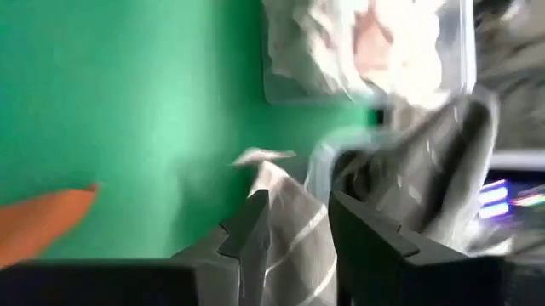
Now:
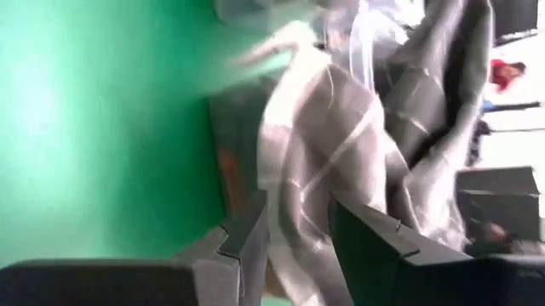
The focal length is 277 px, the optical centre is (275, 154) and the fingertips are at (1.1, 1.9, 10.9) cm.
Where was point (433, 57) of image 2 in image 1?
[410, 168]
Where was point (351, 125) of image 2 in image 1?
[300, 226]
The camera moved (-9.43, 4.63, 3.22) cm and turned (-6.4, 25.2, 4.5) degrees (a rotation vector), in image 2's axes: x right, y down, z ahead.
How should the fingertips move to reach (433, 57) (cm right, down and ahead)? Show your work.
In image 1: (410, 168)
Lens distortion: small
With the camera's turn undone = (410, 168) rotated by (6.4, -25.2, -4.5) degrees = (278, 132)
Disparity in x = 278 - 433 = -155 px
Pixels from centre = 278 - 275 = 3 px
Depth = (focal length × move right - pixels from centre × move ahead) / disparity = (277 × (-9.43) - 3 × 3.22) / (-155) = (-2612.11 - 9.66) / (-155) = -2621.77 / (-155) = 16.9 cm
Right of the camera = (x - centre x) × depth / focal length = (433 - 275) × 16.9 / 277 = 9.6 cm
Down from the camera = (y - centre y) × depth / focal length = (57 - 154) × 16.9 / 277 = -5.9 cm
Offset = (right, down, depth) - fingertips = (9.6, -5.9, 16.9) - (1.1, 1.9, 10.9) = (8.5, -7.8, 6.0) cm
Is that point where the fingertips would close? no
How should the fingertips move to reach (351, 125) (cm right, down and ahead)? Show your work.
In image 1: (300, 226)
Lens distortion: small
With the camera's turn undone = (300, 226) rotated by (6.4, -25.2, -4.5) degrees = (180, 199)
Disparity in x = 180 - 351 = -171 px
Pixels from centre = 180 - 275 = -95 px
Depth = (focal length × move right - pixels from centre × move ahead) / disparity = (277 × (-9.43) - (-95) × 3.22) / (-171) = (-2612.11 - (-305.9)) / (-171) = -2306.21 / (-171) = 13.5 cm
Right of the camera = (x - centre x) × depth / focal length = (351 - 275) × 13.5 / 277 = 3.7 cm
Down from the camera = (y - centre y) × depth / focal length = (125 - 154) × 13.5 / 277 = -1.4 cm
Offset = (right, down, depth) - fingertips = (3.7, -1.4, 13.5) - (1.1, 1.9, 10.9) = (2.6, -3.3, 2.6) cm
Is that point where the fingertips would close? no
